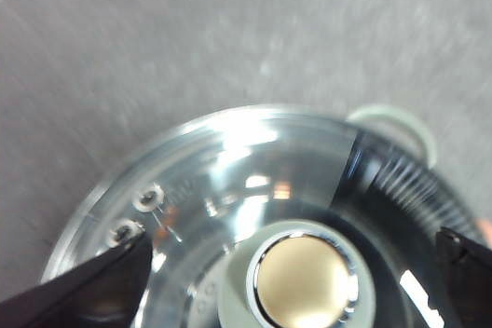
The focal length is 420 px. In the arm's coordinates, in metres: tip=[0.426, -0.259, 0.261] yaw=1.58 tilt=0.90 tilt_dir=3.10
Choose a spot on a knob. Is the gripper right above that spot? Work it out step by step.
Knob: at (302, 286)
Where the gripper would land: (288, 283)
Gap right in the picture ≈ 0.006 m
Gap up in the picture ≈ -0.001 m
Picture right, in the arm's axes = (cos(yaw), sin(yaw)) = (cos(1.58), sin(1.58)) = (-0.009, 1.000)
Picture up, in the arm's axes = (-sin(yaw), cos(yaw)) = (-1.000, -0.009)
Move = gap right · picture right + gap up · picture up = 0.006 · (-0.009, 1.000) + (-0.001) · (-1.000, -0.009) = (0.001, 0.006) m
New position = tip + move = (0.426, -0.259) + (0.001, 0.006) = (0.427, -0.253) m
Distance to move = √(0.001² + 0.006²) = 0.006 m
Lined up (within 0.02 m)? 0.006 < 0.02, so yes
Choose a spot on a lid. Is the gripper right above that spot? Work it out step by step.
Lid: at (269, 148)
Where the gripper would land: (288, 283)
Gap right in the picture ≈ -0.010 m
Gap up in the picture ≈ 0.104 m
Picture right, in the arm's axes = (cos(yaw), sin(yaw)) = (cos(1.58), sin(1.58)) = (-0.009, 1.000)
Picture up, in the arm's axes = (-sin(yaw), cos(yaw)) = (-1.000, -0.009)
Move = gap right · picture right + gap up · picture up = -0.010 · (-0.009, 1.000) + 0.104 · (-1.000, -0.009) = (-0.104, -0.011) m
New position = tip + move = (0.426, -0.259) + (-0.104, -0.011) = (0.322, -0.270) m
Distance to move = √((-0.104)² + (-0.011)²) = 0.105 m
Lined up (within 0.02 m)? 0.105 ≥ 0.02, so no
